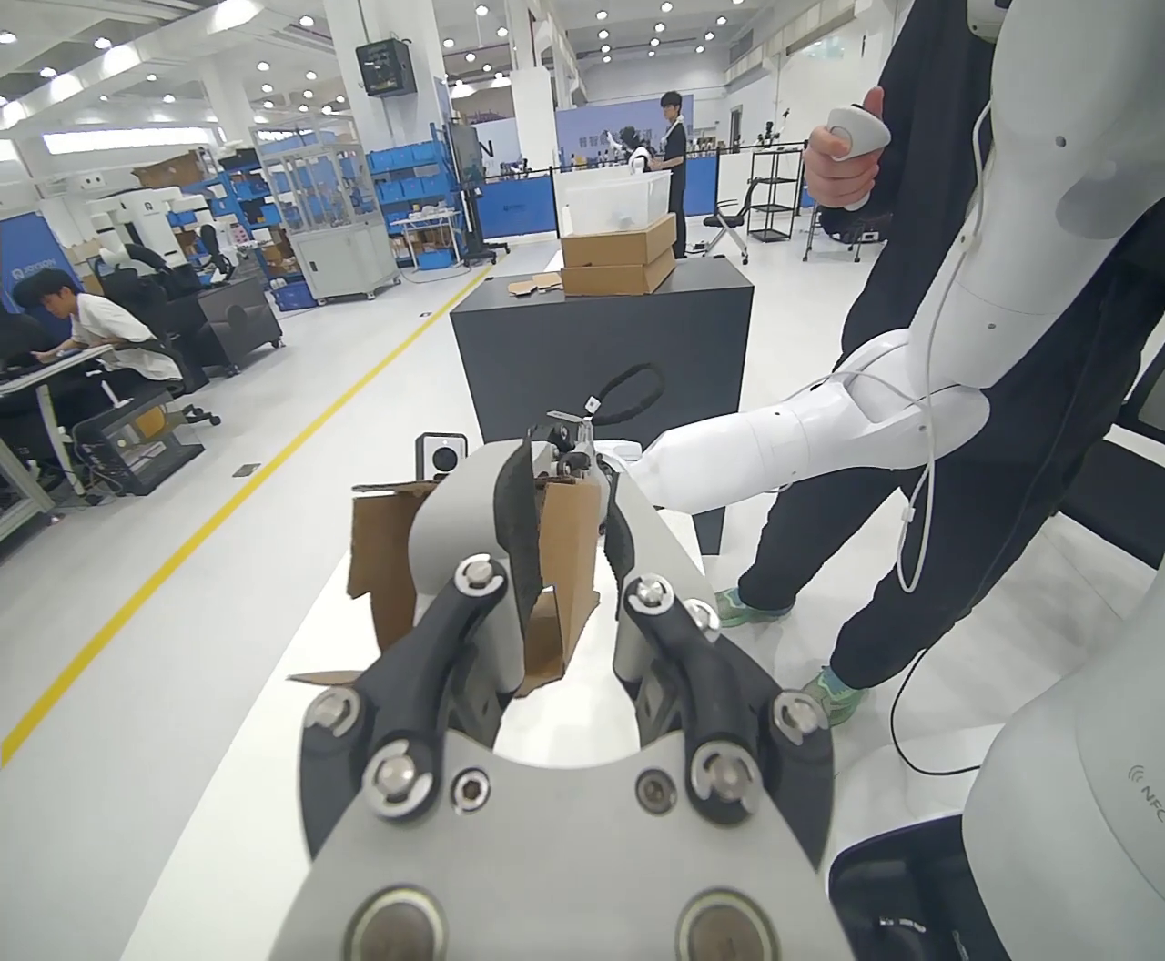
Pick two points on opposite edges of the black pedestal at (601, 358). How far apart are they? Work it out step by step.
Physical span: about 71.0 cm
Opposite edges: (465, 371), (746, 345)
Span in the image = sqrt((746 - 465)^2 + (371 - 345)^2) = 282 px
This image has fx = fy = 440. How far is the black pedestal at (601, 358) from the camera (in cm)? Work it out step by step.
Depth = focal length * physical span / span in the image = 440 * 71.0 / 282 = 110.8 cm
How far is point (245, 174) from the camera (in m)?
4.702
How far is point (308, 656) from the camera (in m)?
0.591
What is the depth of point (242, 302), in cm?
359.9
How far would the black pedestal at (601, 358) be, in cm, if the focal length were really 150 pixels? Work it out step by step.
Depth = focal length * physical span / span in the image = 150 * 71.0 / 282 = 37.8 cm
